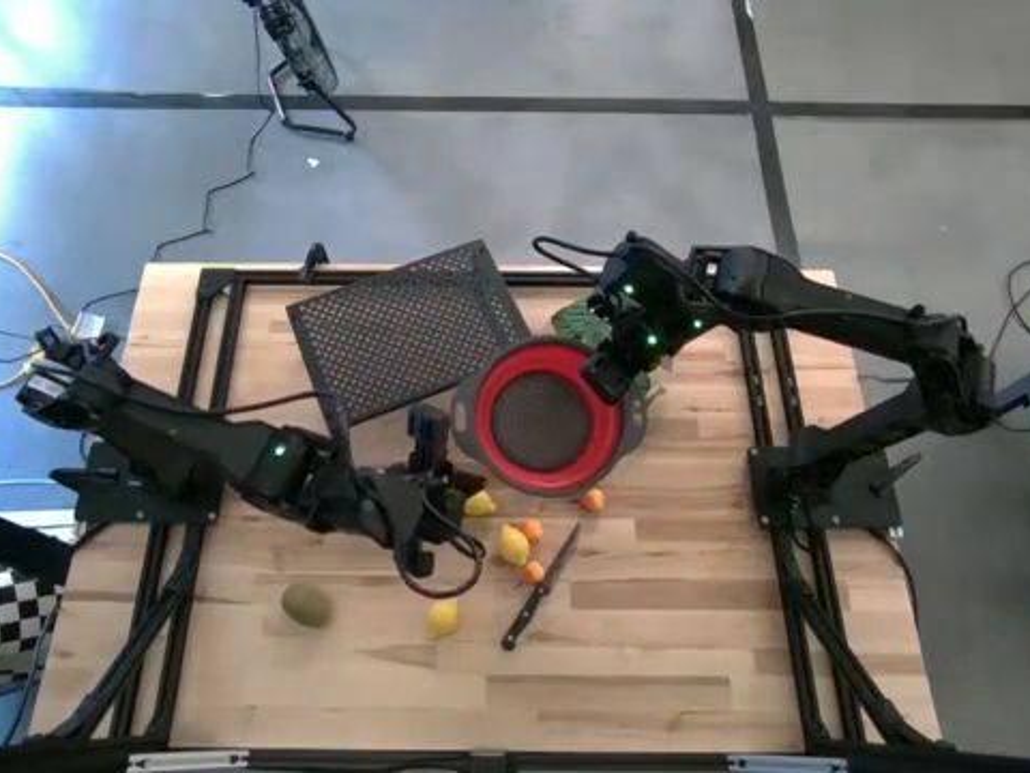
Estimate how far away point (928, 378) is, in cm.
65.8
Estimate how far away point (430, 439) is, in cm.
68.5
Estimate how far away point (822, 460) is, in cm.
88.1
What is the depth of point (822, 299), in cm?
65.3
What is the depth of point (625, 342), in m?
0.79
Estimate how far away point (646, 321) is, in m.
0.76
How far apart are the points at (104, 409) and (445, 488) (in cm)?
31.7
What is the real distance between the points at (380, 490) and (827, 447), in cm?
60.2
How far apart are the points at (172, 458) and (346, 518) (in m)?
0.42
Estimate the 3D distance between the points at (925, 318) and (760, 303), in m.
0.16
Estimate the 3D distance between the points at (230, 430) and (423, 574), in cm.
24.9
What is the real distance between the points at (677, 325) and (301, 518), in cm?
43.0
